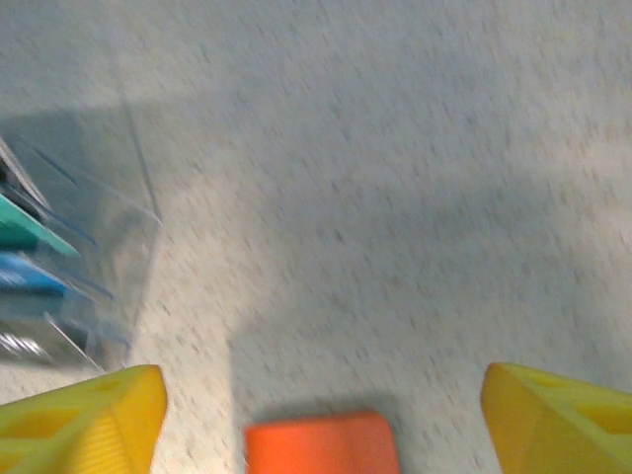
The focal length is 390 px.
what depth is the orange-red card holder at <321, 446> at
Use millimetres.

173 mm

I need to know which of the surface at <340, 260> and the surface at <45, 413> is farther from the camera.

The surface at <340, 260>

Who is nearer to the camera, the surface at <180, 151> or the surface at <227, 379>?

The surface at <227, 379>

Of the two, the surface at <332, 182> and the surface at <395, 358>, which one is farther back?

The surface at <332, 182>

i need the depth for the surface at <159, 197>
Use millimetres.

262 mm

